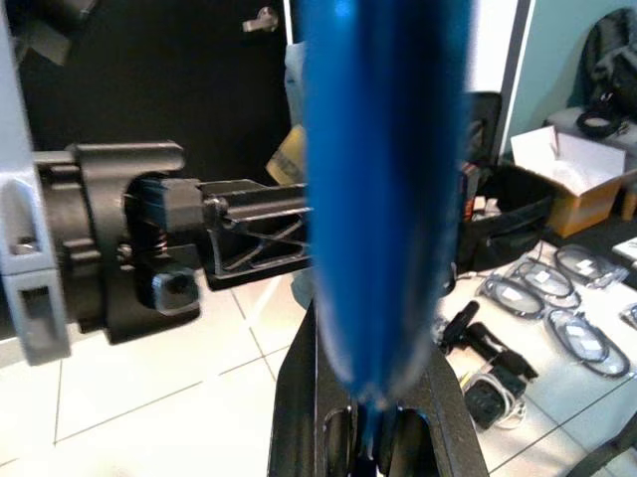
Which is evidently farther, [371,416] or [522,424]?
[522,424]

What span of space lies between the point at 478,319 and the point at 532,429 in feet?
1.06

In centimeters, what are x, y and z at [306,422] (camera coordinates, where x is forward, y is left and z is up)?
(6.3, 0.2, -3.0)

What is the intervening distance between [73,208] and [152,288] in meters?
0.03

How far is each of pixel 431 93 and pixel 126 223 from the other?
4.00 inches

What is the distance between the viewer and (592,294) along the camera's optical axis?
1.18 m

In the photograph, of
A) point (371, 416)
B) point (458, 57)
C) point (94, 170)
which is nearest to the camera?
point (458, 57)

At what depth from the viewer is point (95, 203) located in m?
0.11

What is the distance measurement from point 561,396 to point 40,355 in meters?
1.11

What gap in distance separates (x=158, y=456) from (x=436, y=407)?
1.05 meters

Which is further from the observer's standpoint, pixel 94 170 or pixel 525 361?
pixel 525 361

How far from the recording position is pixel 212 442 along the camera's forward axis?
3.065ft

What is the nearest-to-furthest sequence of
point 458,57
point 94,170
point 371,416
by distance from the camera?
point 458,57 → point 371,416 → point 94,170

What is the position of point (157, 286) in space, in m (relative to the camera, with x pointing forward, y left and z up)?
(0.117, 0.047, -0.016)

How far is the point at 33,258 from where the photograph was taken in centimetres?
10.4

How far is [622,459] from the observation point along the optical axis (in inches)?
32.62

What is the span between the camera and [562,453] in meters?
0.85

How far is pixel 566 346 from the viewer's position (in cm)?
104.3

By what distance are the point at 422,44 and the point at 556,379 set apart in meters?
1.16

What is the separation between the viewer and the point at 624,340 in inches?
41.04

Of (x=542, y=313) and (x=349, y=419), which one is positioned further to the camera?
(x=542, y=313)

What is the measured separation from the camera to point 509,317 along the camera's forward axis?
1.15 m

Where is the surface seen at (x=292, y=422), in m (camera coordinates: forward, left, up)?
(0.063, 0.004, -0.030)
